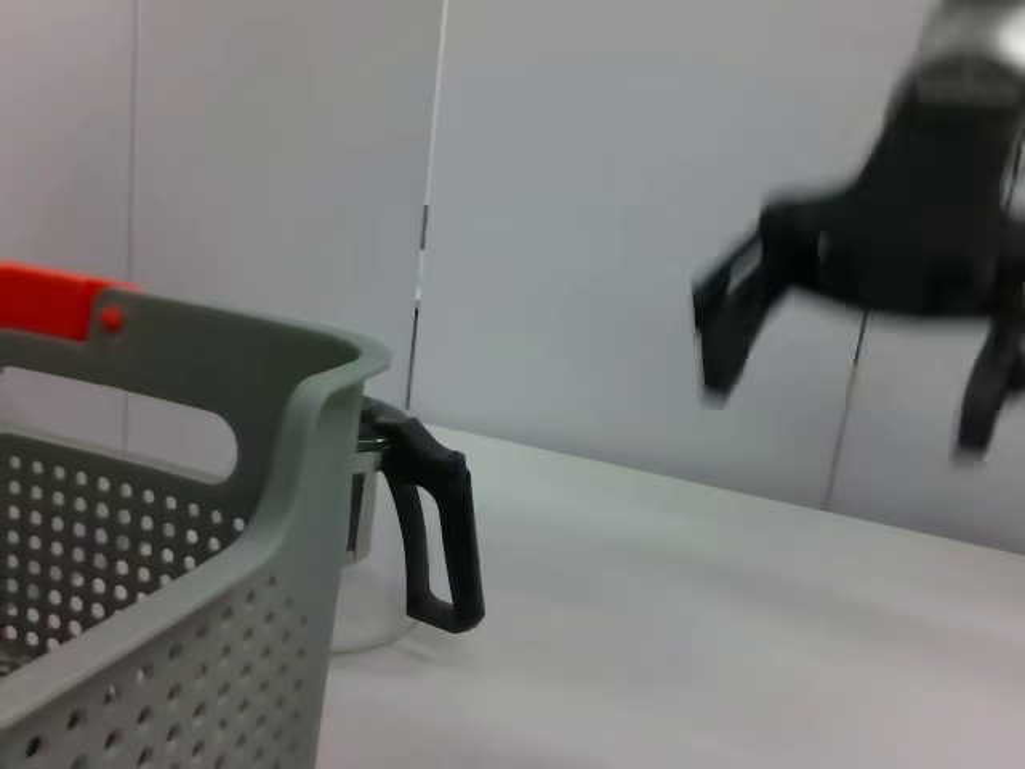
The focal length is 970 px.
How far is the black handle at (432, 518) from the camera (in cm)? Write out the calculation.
Real span ≈ 11.1 cm
Edges: (412, 418), (457, 633)
Apparent span = √((457 − 412)² + (633 − 418)²) = 220 px
Distance from the camera = focal length × real span / apparent span = 970 × 11.1 / 220 = 48.9 cm
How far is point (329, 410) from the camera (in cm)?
26.1
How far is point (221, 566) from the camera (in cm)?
22.5
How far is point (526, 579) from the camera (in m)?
0.619
